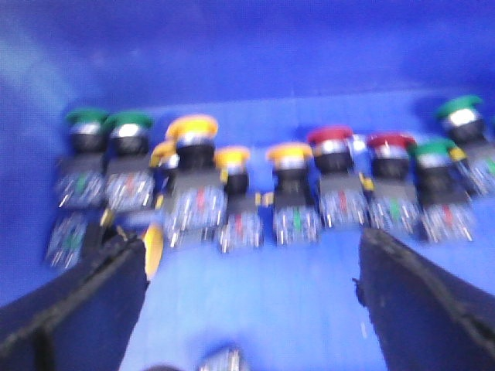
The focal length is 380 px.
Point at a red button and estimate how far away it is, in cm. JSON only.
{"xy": [337, 131], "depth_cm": 29.6}
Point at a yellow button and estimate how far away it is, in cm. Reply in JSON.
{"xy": [199, 124], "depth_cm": 27.1}
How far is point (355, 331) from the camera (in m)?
0.286
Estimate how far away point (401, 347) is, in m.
0.090
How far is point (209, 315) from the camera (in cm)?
29.0
